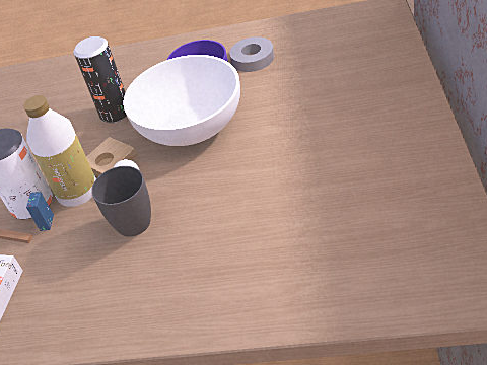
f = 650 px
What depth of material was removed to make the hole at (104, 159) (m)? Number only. 0.011
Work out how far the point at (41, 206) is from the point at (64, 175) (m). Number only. 0.052
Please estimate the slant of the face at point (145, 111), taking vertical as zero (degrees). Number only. 38
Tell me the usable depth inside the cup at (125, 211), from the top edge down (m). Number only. 0.067
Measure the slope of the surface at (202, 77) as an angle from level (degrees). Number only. 60
